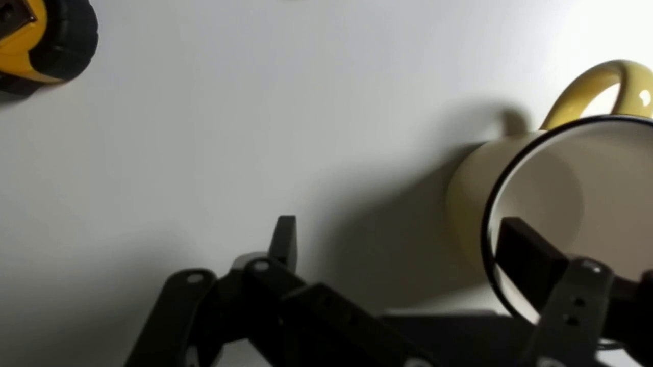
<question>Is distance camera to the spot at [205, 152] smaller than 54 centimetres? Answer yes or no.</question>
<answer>yes</answer>
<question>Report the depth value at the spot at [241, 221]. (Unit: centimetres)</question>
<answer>24.4</answer>
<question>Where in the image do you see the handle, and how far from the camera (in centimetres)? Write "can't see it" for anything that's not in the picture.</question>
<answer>[597, 86], 18.1 centimetres</answer>
